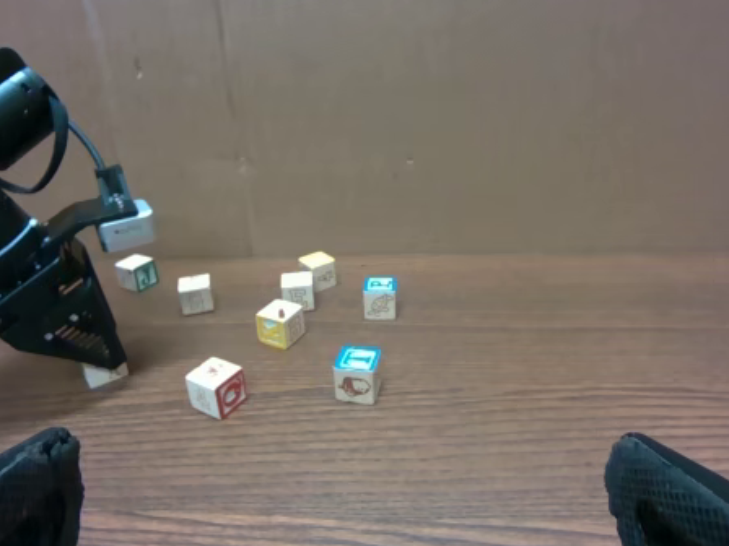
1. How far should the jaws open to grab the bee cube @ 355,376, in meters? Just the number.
0.033
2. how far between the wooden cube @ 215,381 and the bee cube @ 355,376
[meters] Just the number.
0.101
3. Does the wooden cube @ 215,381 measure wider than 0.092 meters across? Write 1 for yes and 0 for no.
0
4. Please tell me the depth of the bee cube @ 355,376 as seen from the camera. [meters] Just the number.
0.384
